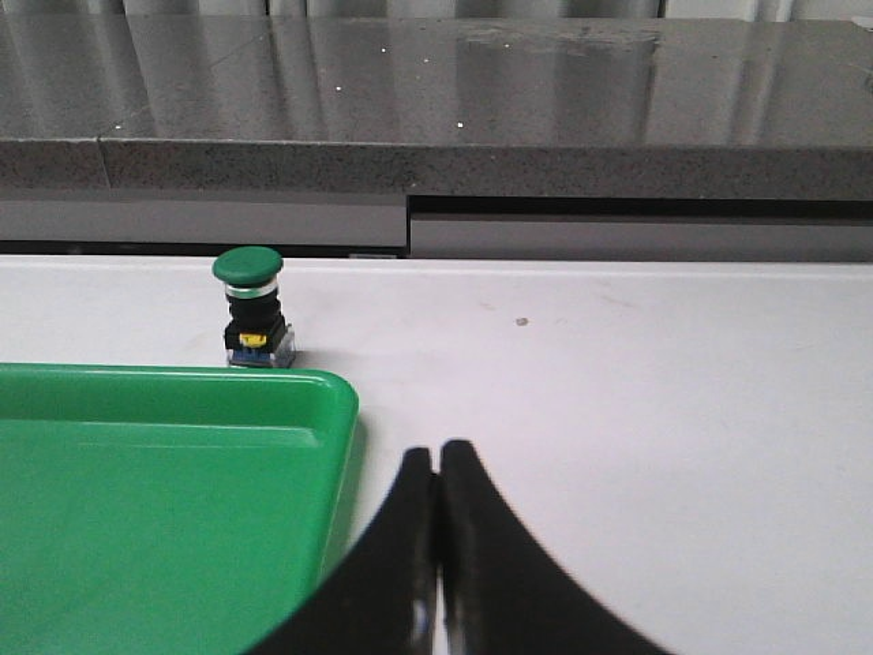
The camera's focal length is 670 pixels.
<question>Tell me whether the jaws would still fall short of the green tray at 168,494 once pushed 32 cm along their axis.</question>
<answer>nope</answer>
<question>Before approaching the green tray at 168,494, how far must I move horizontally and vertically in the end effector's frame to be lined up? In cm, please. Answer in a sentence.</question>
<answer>To center the green tray at 168,494 on the tool axis, the gripper moves 13.3 cm to the left and 12.8 cm down.</answer>
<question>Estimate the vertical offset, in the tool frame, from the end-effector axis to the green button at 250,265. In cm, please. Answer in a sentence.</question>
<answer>For the arm to point straight at the green button at 250,265, its up/down shift in gripper coordinates is 3.6 cm down.</answer>
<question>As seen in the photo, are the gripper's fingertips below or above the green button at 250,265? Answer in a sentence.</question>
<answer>The gripper's fingertips appear below the green button at 250,265 in the photo.</answer>
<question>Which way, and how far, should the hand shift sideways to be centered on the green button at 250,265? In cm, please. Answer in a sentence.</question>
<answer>The sideways correction needed to align the end effector with the green button at 250,265 is 10.6 cm to the left.</answer>
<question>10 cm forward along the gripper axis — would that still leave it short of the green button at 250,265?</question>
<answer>yep</answer>
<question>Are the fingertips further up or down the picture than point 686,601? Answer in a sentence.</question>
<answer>The fingertips are further up in the picture.</answer>
